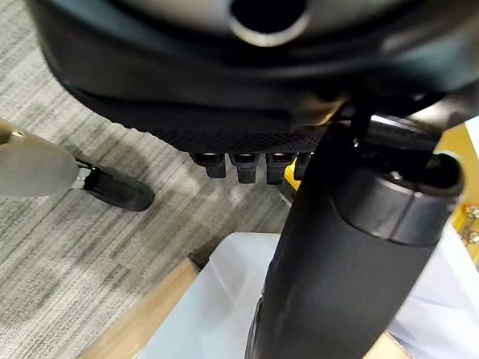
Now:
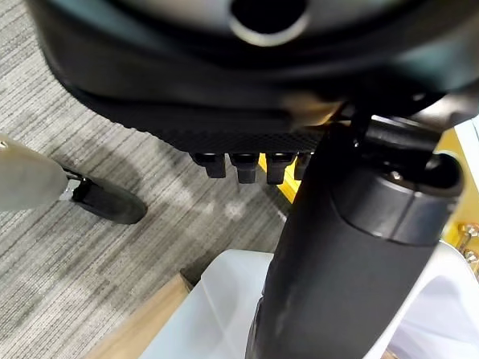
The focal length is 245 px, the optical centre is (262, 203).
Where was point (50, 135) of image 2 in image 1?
[58, 126]
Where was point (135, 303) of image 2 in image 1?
[147, 286]
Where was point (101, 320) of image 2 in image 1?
[116, 301]
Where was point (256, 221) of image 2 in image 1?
[260, 206]
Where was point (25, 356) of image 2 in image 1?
[47, 335]
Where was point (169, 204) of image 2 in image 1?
[175, 191]
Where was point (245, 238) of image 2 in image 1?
[250, 223]
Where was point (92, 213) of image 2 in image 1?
[103, 201]
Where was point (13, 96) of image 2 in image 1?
[21, 89]
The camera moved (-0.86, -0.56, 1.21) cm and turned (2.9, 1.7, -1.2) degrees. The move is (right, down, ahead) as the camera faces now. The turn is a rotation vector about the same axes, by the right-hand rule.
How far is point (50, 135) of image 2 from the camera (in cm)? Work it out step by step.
In image 1: (58, 126)
Lens distortion: small
Corrected for the turn = (58, 126) rotated by (-2.9, -1.7, 1.2) degrees = (50, 133)
Parallax in y = 133 − 135 = -2 px, too small to triangulate
Estimated depth ≈ 50.0 cm
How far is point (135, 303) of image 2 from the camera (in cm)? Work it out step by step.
In image 1: (147, 286)
Lens distortion: small
Corrected for the turn = (147, 286) rotated by (-2.9, -1.7, 1.2) degrees = (134, 299)
Parallax in y = 299 − 303 = -4 px, too small to triangulate
Estimated depth ≈ 55.7 cm
